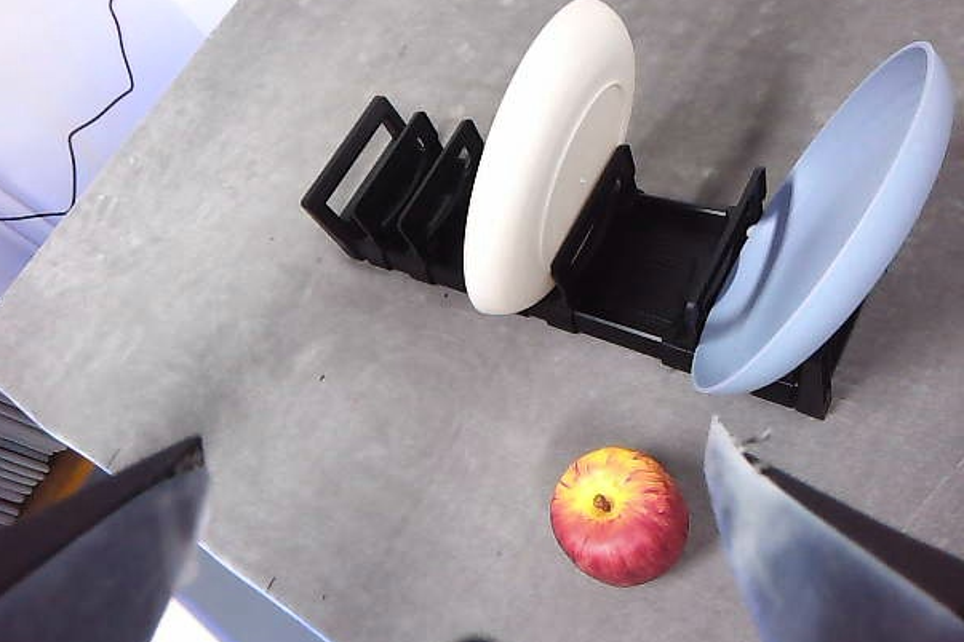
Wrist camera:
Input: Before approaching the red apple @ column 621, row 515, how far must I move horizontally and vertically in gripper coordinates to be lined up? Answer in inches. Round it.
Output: right: 3 inches, down: 6 inches
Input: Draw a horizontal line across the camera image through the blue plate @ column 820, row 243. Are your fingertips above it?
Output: no
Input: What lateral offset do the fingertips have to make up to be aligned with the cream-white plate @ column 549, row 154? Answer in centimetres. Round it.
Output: right: 4 centimetres
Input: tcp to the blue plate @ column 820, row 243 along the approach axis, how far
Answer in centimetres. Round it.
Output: ~28 centimetres
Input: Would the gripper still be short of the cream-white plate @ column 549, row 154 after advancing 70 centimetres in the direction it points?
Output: no
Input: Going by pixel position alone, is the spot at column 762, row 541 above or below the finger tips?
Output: below
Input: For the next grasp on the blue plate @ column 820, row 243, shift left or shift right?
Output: right
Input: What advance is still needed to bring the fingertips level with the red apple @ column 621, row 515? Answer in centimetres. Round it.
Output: ~20 centimetres
